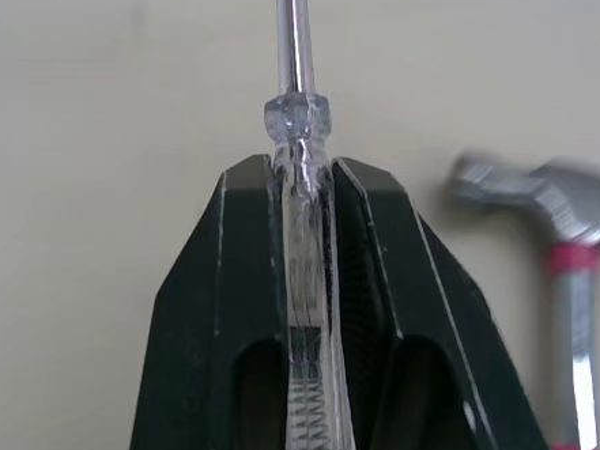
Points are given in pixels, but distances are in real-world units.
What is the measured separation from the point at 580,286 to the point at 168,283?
0.124 meters

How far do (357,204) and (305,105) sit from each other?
0.114ft

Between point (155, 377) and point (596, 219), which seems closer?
point (155, 377)

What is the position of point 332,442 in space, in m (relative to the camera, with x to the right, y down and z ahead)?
(0.005, 0.033, 0.081)

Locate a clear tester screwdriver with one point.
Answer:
[293,22]

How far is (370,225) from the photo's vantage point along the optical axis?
70 millimetres

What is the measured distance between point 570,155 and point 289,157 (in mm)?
120

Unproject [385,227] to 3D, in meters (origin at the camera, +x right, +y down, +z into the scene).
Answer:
(0.011, 0.000, 0.069)

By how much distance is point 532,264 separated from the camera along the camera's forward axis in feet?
0.508

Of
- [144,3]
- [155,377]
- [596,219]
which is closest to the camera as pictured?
[155,377]

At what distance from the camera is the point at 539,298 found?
149 millimetres

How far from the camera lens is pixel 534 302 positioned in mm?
149

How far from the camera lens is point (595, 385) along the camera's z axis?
13.5 centimetres

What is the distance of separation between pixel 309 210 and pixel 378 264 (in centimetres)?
2.7

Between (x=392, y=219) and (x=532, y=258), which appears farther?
(x=532, y=258)

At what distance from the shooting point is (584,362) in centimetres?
13.7

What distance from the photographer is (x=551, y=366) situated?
0.139 meters

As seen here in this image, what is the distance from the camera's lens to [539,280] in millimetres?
152
